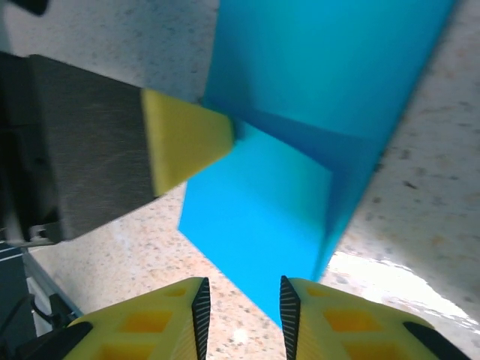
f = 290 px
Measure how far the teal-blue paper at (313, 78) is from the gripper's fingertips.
8.1 cm

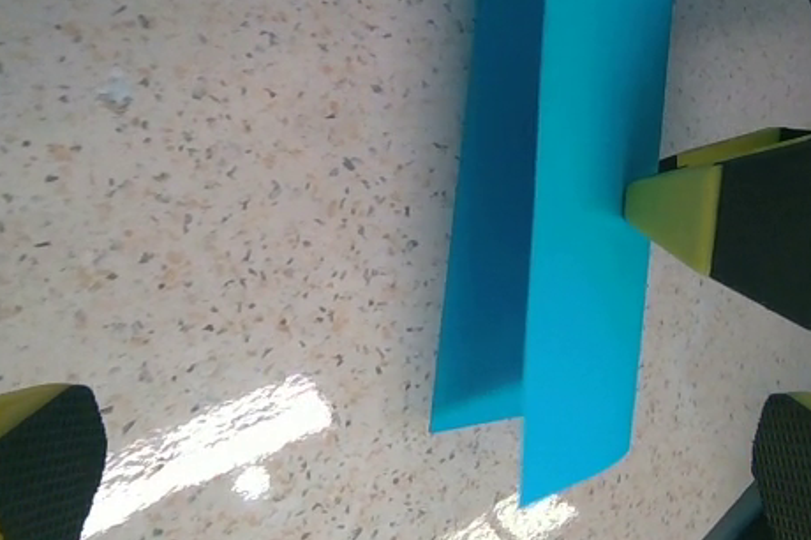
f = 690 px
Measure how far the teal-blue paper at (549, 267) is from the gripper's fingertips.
13.7 cm

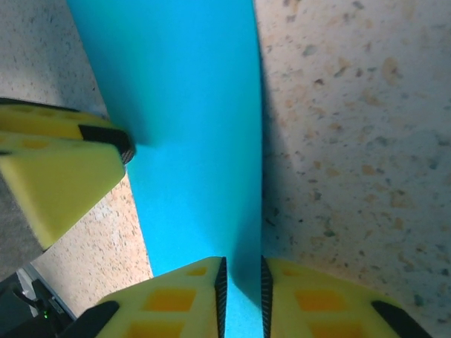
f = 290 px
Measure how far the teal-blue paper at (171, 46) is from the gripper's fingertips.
8.1 cm

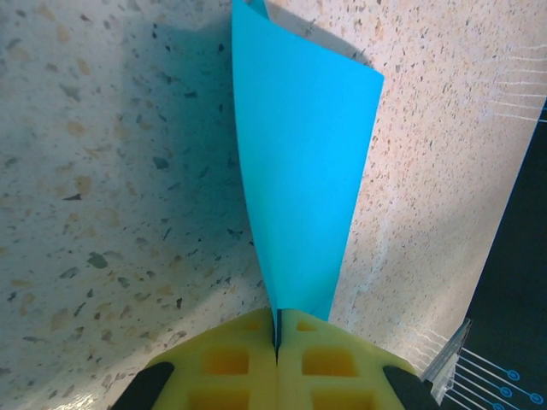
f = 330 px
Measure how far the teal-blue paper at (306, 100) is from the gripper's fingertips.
6.9 cm

